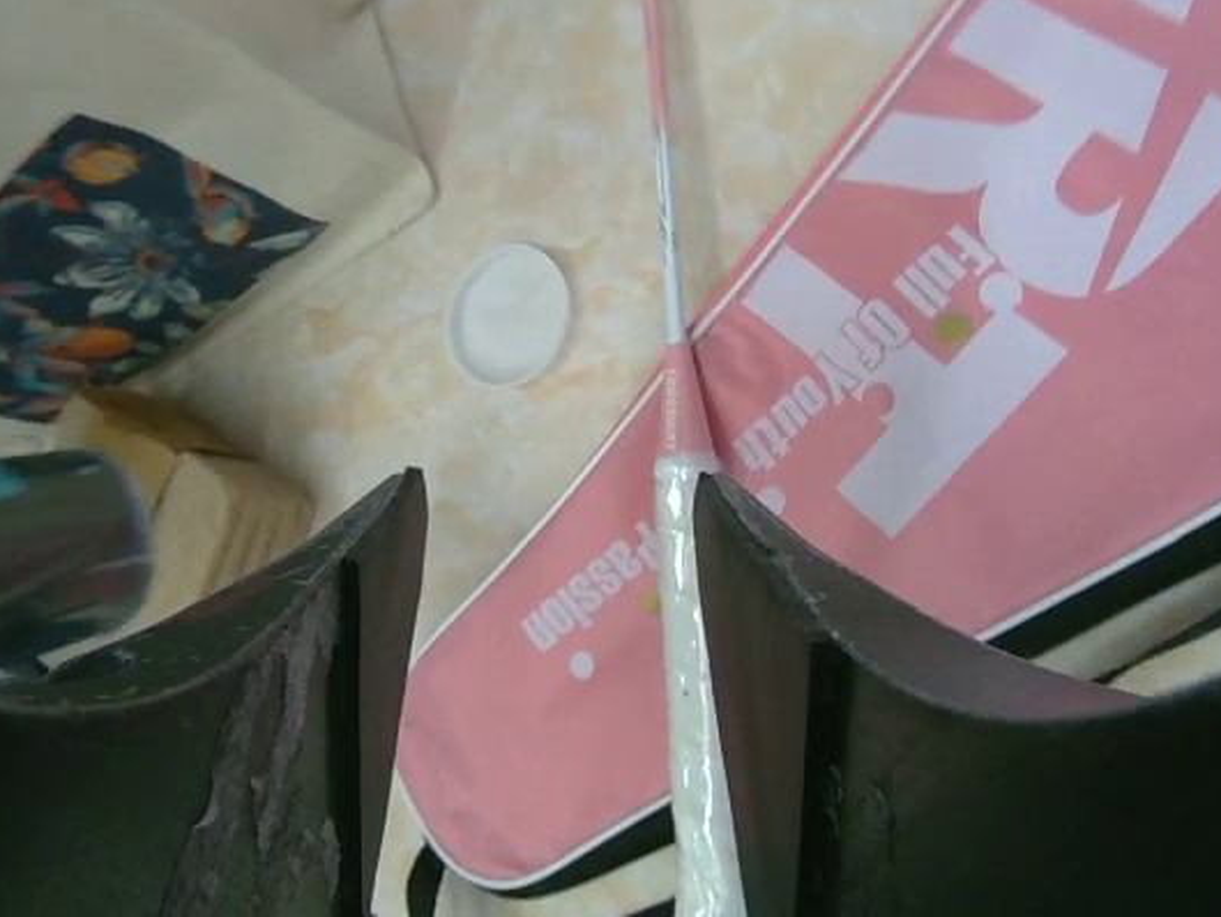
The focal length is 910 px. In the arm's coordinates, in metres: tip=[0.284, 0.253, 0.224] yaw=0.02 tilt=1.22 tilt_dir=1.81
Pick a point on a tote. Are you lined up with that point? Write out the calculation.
Tote: at (84, 178)
Where the gripper would land if it went straight down: (847, 567)
Error right in the image ≈ -0.269 m
Error up in the image ≈ 0.157 m
Image right, in the arm's axes = (cos(yaw), sin(yaw)) = (cos(0.02), sin(0.02)) = (1.000, 0.020)
Image up, in the arm's axes = (-sin(yaw), cos(yaw)) = (-0.020, 1.000)
Move = error right · image right + error up · image up = -0.269 · (1.000, 0.020) + 0.157 · (-0.020, 1.000) = (-0.272, 0.152) m
Target = tip + move = (0.284, 0.253) + (-0.272, 0.152) = (0.012, 0.405) m
Length of the move = √((-0.272)² + 0.152²) = 0.312 m
Lined up (within 0.02 m)? 0.312 ≥ 0.02, so no
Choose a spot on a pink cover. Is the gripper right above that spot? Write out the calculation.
Pink cover: at (1014, 346)
Where the gripper would land if it went straight down: (847, 567)
Error right in the image ≈ 0.061 m
Error up in the image ≈ 0.067 m
Image right, in the arm's axes = (cos(yaw), sin(yaw)) = (cos(0.02), sin(0.02)) = (1.000, 0.020)
Image up, in the arm's axes = (-sin(yaw), cos(yaw)) = (-0.020, 1.000)
Move = error right · image right + error up · image up = 0.061 · (1.000, 0.020) + 0.067 · (-0.020, 1.000) = (0.060, 0.068) m
Target = tip + move = (0.284, 0.253) + (0.060, 0.068) = (0.344, 0.321) m
Length of the move = √(0.060² + 0.068²) = 0.091 m
Lined up (within 0.02 m)? 0.091 ≥ 0.02, so no
